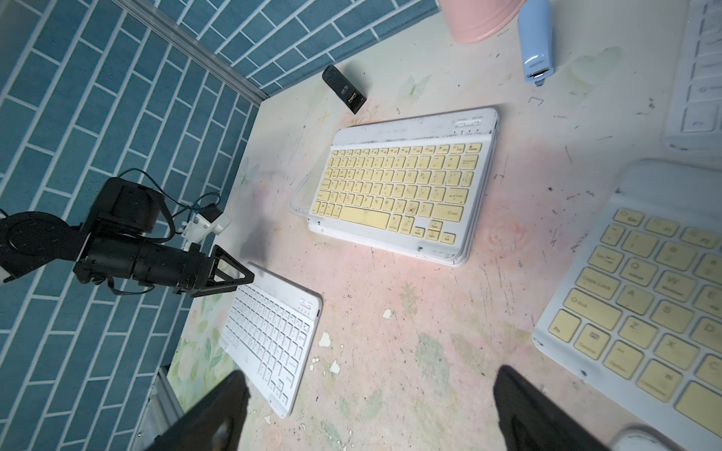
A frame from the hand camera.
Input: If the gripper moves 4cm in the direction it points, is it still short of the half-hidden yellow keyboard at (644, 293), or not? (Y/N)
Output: Y
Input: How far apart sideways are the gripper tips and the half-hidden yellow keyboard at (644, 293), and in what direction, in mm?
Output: My estimate is 184mm to the right.
